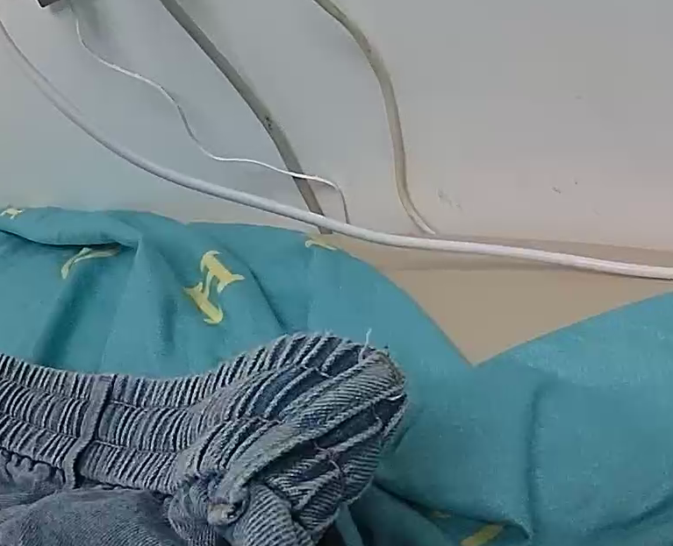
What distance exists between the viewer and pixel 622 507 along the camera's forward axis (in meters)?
0.17

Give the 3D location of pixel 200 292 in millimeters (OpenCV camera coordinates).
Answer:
(-71, 10, 340)

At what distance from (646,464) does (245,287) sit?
209 millimetres

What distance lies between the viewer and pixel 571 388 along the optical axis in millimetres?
220

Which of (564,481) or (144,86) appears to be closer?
(564,481)

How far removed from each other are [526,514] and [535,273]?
14.0 cm

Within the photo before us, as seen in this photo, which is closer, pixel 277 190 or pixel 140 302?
pixel 140 302

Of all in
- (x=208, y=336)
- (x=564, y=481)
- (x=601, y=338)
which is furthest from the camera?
(x=208, y=336)

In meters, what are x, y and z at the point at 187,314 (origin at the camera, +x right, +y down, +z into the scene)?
(-0.077, 0.021, 0.332)

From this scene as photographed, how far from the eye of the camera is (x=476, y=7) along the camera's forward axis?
0.939 feet

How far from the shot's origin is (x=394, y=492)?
0.20 meters

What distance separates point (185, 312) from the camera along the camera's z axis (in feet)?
1.10

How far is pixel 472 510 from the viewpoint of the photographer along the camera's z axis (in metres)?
0.18

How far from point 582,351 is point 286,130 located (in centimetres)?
23.2

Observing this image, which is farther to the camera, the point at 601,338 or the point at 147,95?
the point at 147,95

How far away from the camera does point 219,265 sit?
348 millimetres

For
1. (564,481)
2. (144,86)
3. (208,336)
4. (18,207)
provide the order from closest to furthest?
(564,481) < (208,336) < (144,86) < (18,207)

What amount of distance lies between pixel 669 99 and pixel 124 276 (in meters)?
0.33

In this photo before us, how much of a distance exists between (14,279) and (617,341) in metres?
0.44

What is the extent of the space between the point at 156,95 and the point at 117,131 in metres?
0.06

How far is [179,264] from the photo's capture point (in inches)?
14.14

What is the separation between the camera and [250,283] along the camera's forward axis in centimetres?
32.9

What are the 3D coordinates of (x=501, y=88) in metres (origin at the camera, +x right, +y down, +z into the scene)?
(0.082, -0.093, 0.310)
